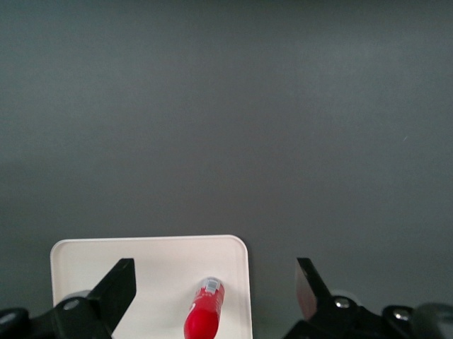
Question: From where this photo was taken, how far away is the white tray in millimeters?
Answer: 513

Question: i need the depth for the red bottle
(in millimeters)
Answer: 370

